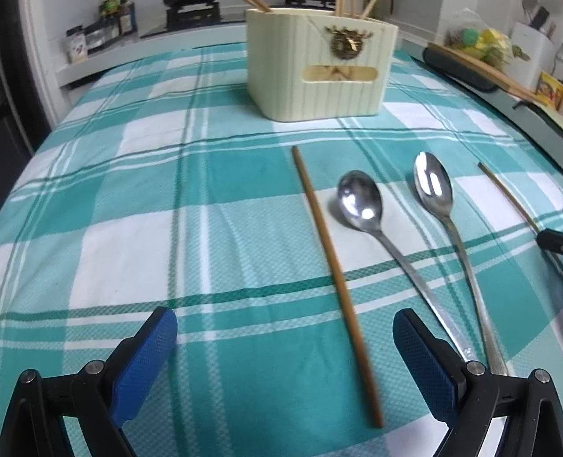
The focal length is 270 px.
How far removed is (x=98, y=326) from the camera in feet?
0.431

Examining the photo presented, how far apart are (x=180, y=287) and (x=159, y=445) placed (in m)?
0.094

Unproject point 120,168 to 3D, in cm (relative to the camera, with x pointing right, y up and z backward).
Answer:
(-16.1, 6.1, -23.3)

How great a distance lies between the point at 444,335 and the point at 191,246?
0.562 feet

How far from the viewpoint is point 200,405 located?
0.109 m

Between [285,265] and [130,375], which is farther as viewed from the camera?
[285,265]

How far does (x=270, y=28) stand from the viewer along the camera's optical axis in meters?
0.214

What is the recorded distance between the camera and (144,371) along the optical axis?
3.00 inches

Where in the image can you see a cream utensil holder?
(321,61)

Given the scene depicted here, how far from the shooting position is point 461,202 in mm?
214

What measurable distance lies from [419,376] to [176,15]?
3.360 ft

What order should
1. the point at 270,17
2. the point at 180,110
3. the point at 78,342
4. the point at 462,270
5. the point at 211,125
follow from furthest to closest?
1. the point at 180,110
2. the point at 211,125
3. the point at 270,17
4. the point at 462,270
5. the point at 78,342

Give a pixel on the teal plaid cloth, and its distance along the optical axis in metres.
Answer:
(153, 189), 0.211 metres

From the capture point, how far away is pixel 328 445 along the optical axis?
0.319ft

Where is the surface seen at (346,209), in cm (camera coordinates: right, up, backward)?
(4.5, 1.3, -18.4)

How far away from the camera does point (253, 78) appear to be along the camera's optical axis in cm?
30.6

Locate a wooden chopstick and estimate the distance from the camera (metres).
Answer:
[337,277], 0.159 metres

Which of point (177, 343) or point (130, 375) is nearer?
point (130, 375)

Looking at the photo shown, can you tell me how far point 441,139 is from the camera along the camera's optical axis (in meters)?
0.293

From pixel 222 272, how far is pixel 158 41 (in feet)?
2.243
